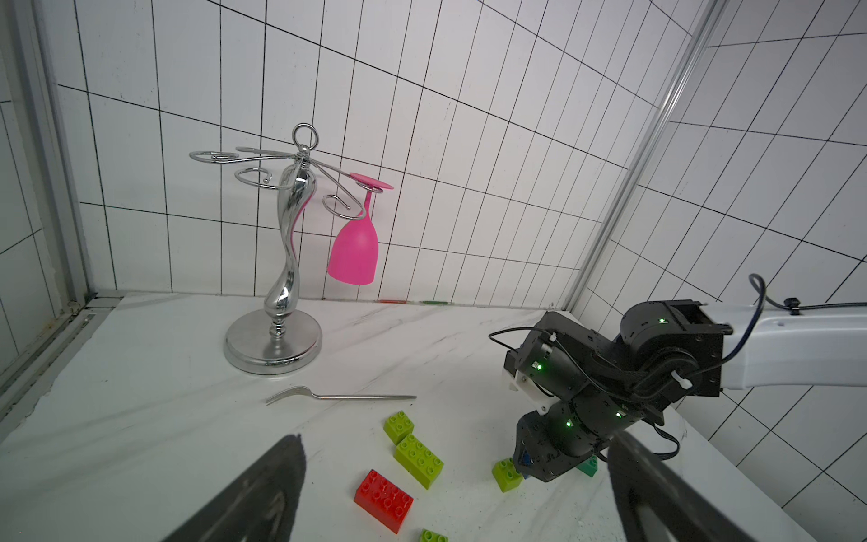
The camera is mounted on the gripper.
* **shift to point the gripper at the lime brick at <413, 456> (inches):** left 1.8 / down 12.0
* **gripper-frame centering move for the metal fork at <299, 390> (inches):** left 8.8 / down 10.5
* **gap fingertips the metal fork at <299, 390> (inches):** 17.3
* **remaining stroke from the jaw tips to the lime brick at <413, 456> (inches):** 7.8
